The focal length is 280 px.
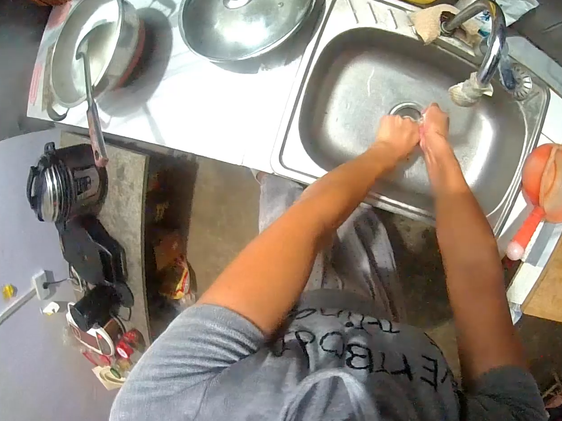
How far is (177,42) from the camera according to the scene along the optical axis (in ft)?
1.653

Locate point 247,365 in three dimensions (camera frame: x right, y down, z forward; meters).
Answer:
(-0.027, 0.107, 0.171)

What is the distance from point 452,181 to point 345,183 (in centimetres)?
17.7

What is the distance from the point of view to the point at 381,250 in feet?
2.184

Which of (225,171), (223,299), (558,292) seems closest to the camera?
(223,299)

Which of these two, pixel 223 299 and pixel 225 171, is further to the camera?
pixel 225 171

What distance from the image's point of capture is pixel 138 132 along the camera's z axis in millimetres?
589

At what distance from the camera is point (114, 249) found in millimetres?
1036

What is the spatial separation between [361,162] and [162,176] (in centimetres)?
117.4

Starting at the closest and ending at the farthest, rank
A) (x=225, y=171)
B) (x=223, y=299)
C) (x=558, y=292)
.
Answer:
(x=223, y=299)
(x=558, y=292)
(x=225, y=171)

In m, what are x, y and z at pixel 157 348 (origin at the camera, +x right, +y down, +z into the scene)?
(-0.094, 0.096, 0.169)

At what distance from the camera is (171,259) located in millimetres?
1491

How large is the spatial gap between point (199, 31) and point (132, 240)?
2.708 feet

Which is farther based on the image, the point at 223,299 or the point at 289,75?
the point at 289,75

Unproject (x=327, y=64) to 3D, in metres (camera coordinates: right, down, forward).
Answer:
(0.092, -0.330, 0.555)

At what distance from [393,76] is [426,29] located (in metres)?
0.196

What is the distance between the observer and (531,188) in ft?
1.276

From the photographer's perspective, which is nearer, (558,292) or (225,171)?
(558,292)

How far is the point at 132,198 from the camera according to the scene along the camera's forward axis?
94.2 cm

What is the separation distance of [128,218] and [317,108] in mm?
818

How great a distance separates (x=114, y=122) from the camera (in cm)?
59.4

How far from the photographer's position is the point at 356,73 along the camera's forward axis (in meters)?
0.566

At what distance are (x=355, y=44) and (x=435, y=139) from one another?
305 millimetres
